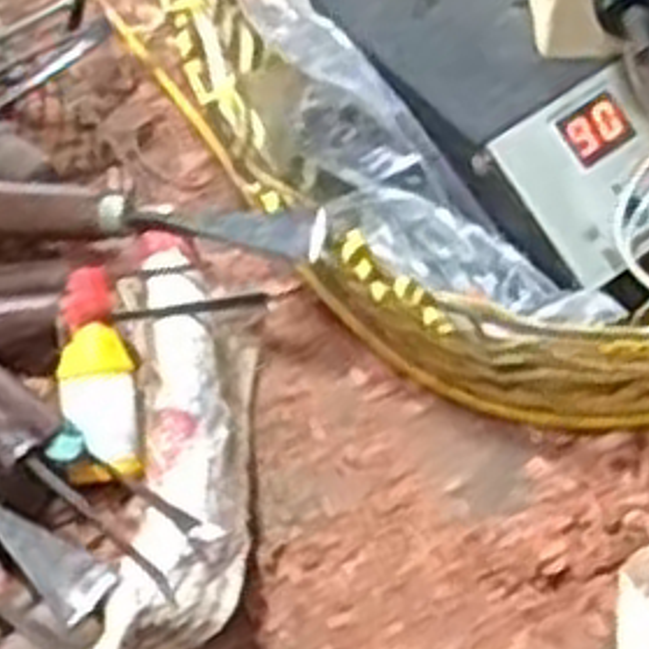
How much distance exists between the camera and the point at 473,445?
58.5cm

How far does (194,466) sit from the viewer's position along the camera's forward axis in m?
0.523

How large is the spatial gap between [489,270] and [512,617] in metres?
0.124

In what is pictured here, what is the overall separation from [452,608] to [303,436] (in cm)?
9.2

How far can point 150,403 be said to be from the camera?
55.0 centimetres

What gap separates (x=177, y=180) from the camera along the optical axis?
2.240ft

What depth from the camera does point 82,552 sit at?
20.72 inches

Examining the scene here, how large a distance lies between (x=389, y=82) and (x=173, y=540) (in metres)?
0.190

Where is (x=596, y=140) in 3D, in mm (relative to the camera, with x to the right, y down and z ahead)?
(101, -68, 577)

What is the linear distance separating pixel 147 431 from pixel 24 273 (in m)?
0.091

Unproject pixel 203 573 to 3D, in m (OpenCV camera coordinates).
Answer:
(-0.038, 0.079, 0.511)

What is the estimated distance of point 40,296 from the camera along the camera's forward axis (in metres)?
0.572

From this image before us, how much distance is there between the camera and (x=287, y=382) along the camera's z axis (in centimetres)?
61.7

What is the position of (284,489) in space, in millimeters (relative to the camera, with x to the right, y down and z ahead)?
(-14, 61, 593)

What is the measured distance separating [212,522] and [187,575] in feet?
0.064

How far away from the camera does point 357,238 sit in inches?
21.88

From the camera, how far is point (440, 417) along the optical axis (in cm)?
59.4
